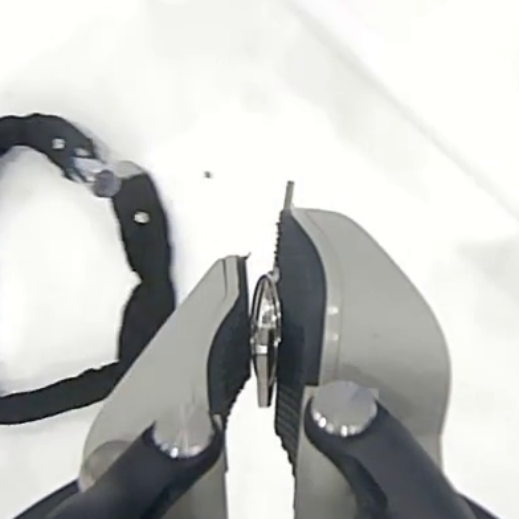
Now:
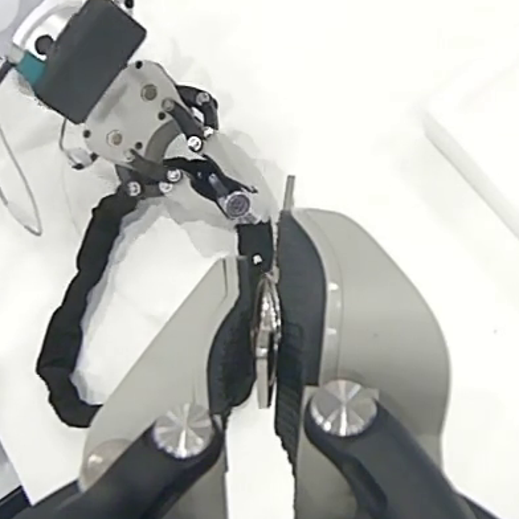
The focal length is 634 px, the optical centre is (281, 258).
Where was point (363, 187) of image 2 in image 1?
[242, 100]
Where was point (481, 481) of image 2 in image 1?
hidden
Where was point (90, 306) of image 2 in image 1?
out of view
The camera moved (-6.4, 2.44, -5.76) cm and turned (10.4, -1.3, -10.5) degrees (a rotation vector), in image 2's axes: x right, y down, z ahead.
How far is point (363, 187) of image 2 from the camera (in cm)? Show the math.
In image 1: (242, 100)
Lens distortion: small
Without the rotation = (242, 100) rotated by (-10.4, 1.3, 10.5) degrees = (276, 215)
Shift in x = 276 - 363 = -87 px
Pixels from centre = 276 - 281 = -5 px
Depth = (focal length * move right - pixels from centre * move ahead) / shift = (634 * (-6.4) - (-5) * (-5.76)) / (-87) = (-4057.6 - 28.8) / (-87) = -4086.4 / (-87) = 47.0 cm
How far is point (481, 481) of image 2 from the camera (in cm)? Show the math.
In image 1: hidden, so can't triangulate
Depth by eye ~ 38.2 cm
